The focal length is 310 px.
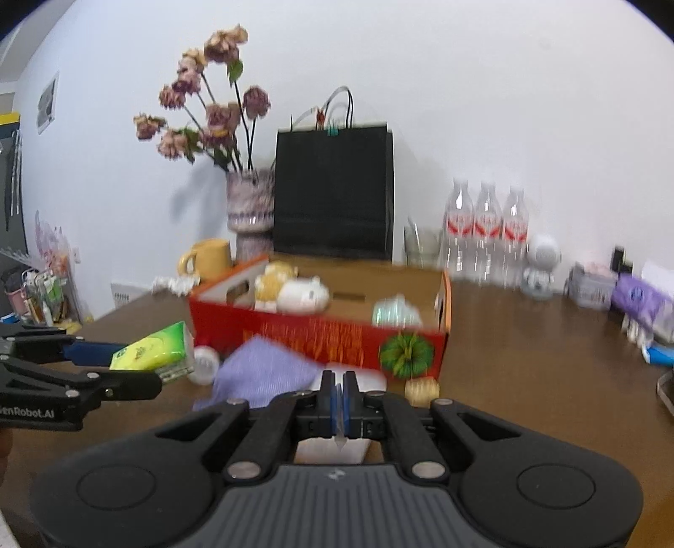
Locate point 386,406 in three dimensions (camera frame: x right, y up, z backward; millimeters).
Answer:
(15, -31, -90)

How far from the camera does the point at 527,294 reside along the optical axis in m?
0.602

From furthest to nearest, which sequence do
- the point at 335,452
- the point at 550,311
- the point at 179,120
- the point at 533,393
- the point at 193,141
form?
the point at 179,120, the point at 193,141, the point at 550,311, the point at 533,393, the point at 335,452

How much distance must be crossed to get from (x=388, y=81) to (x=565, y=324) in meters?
0.638

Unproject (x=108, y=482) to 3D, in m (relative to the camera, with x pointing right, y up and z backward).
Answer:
(-0.045, -0.035, -0.041)

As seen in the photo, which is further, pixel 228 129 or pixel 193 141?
pixel 193 141

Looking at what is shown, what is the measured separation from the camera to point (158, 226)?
0.956 m

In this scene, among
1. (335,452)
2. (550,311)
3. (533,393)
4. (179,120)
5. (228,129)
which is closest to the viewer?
(335,452)

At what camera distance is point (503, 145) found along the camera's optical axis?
0.559 metres

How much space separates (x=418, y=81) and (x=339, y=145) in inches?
10.03

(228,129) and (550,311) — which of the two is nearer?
(550,311)

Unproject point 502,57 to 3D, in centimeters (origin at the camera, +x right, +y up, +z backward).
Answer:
(37.2, 55.7, -46.9)

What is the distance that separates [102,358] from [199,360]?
136mm

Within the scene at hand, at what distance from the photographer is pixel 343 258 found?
660 millimetres

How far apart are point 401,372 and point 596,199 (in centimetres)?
64.9

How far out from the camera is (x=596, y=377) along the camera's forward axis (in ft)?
1.025

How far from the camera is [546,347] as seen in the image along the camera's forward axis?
1.300 ft

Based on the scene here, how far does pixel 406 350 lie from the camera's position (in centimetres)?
31.8

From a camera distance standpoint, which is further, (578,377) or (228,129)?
(228,129)

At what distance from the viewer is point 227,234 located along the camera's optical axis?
0.874 m

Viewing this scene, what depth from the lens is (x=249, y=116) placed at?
554 mm

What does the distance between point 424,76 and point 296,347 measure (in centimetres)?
64.4

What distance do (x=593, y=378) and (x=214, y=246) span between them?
750 millimetres
